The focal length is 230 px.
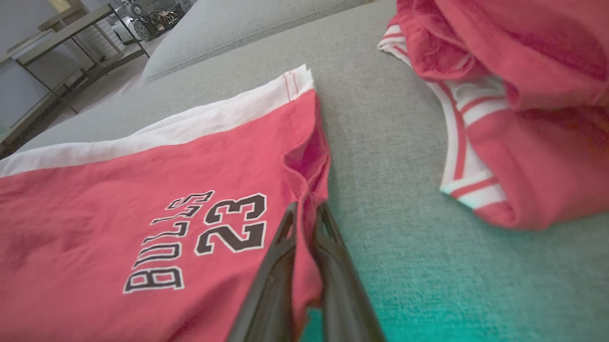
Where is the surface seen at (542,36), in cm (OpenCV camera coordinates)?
(8.9, -5.8, 8.2)

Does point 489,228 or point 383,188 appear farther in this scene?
point 383,188

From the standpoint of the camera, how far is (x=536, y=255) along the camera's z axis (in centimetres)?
8.1

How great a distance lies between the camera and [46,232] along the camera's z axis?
136 mm

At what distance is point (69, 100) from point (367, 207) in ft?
9.840

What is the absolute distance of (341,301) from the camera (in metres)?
0.061

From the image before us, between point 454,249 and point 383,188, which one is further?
point 383,188

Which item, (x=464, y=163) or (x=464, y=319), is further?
(x=464, y=163)

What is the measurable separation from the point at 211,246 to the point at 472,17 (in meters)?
0.154

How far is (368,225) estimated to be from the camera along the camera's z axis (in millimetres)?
104

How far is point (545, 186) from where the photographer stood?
81 mm

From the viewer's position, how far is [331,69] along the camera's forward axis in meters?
0.179

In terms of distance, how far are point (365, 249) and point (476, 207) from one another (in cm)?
4.5

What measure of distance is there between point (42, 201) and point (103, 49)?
11.062ft

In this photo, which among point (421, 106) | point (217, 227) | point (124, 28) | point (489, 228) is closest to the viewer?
point (489, 228)

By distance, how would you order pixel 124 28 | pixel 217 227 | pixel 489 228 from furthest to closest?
pixel 124 28, pixel 217 227, pixel 489 228

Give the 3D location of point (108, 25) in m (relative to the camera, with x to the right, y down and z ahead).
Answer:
(-2.227, -1.874, 2.526)

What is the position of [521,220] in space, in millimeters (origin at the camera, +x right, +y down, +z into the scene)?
(75, 11, 79)

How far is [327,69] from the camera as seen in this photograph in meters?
0.182

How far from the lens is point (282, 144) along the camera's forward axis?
0.129 metres

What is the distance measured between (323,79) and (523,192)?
140 mm

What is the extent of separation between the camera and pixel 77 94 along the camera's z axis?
204.0 cm
